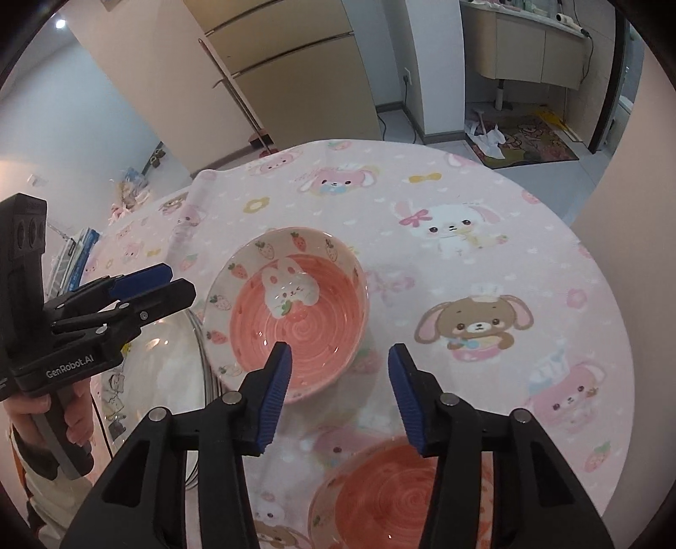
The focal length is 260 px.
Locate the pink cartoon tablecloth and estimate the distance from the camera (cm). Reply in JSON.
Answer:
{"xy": [507, 254], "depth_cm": 19.1}

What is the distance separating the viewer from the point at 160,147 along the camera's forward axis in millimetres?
2555

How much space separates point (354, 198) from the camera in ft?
0.85

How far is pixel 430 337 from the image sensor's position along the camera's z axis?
0.605ft

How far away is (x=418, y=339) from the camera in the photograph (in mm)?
187

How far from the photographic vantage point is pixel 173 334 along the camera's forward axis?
0.24m

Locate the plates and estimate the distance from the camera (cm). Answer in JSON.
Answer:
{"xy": [169, 359], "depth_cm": 22.8}

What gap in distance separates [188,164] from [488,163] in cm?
204.4

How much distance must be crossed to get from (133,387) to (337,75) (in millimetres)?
1163

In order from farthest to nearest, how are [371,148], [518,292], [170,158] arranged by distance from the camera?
[170,158]
[371,148]
[518,292]

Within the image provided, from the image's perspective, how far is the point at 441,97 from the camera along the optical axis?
3.169 ft

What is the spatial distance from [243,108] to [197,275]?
4.281ft

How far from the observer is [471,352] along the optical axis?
0.17m

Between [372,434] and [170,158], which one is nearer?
[372,434]

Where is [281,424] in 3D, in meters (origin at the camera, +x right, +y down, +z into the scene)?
(-0.045, 0.116, 0.186)

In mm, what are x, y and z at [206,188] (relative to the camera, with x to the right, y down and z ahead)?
(-197, -142, 341)

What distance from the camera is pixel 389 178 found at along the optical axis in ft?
0.85

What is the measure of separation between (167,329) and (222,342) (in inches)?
4.68

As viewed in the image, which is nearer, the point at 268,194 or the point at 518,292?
the point at 518,292
